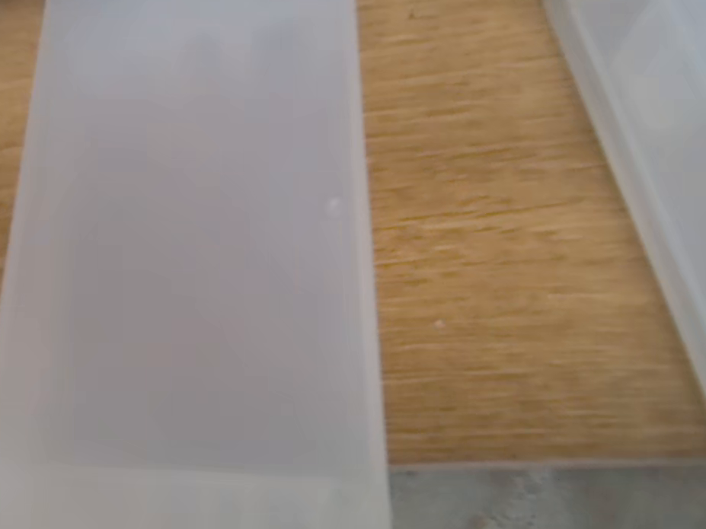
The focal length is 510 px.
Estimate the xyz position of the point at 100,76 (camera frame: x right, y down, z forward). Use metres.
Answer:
(-0.060, -0.043, 0.117)

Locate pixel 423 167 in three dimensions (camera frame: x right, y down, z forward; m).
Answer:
(0.014, -0.021, 0.134)

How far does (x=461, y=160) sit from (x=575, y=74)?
3.2 cm

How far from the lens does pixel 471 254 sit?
0.413 feet

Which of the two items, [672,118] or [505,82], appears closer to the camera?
[672,118]

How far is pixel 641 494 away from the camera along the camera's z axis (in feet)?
0.429

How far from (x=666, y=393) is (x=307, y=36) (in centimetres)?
10.2

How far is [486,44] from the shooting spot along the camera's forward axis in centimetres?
14.9

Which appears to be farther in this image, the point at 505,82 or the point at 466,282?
the point at 505,82

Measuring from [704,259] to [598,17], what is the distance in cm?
5.3

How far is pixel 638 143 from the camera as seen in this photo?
0.414 ft

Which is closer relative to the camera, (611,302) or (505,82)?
(611,302)

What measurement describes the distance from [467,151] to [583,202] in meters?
0.026

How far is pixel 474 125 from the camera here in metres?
0.140

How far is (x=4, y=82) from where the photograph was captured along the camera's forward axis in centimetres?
13.2

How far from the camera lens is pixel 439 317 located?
4.70 inches

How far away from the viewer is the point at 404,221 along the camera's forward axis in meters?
0.128

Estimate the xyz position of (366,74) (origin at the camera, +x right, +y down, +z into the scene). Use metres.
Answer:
(0.001, -0.045, 0.143)

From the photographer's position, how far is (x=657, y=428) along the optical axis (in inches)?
4.51

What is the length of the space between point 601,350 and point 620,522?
0.126 ft
